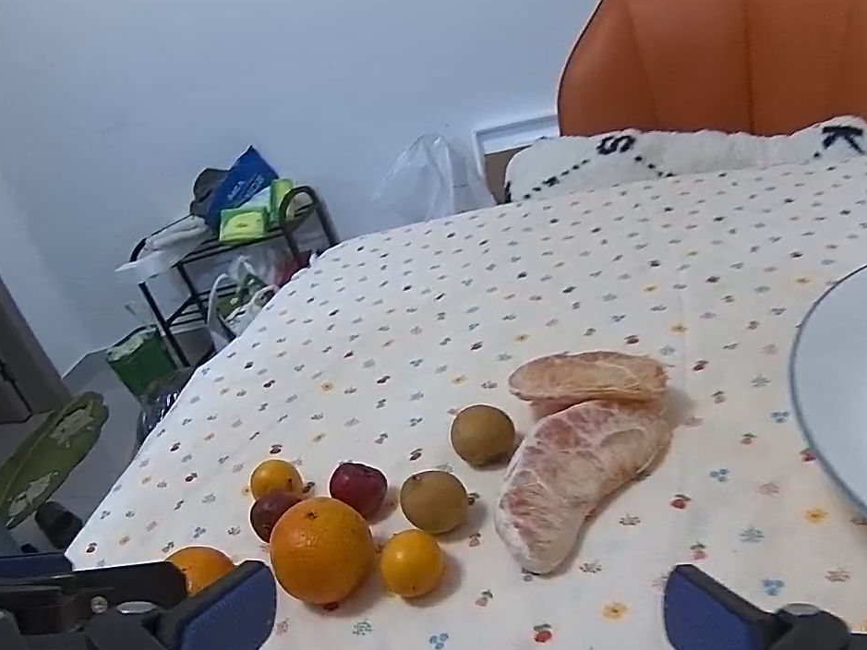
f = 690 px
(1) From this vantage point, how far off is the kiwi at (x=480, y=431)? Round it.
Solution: 30 centimeters
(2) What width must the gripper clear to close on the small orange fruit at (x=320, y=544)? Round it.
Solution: 4 centimeters
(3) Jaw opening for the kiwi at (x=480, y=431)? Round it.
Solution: 3 centimeters
